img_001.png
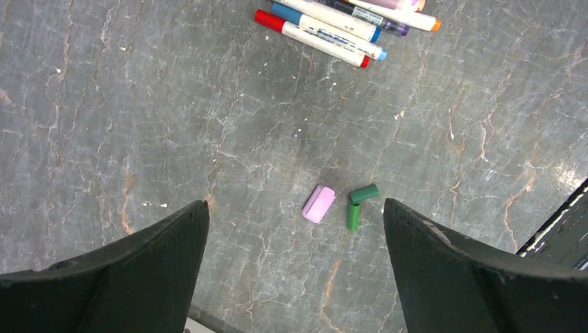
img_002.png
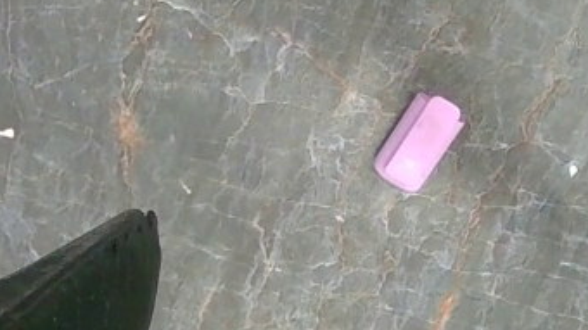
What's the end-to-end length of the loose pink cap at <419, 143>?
about 1.7 inches
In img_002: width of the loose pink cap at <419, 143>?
about 0.9 inches
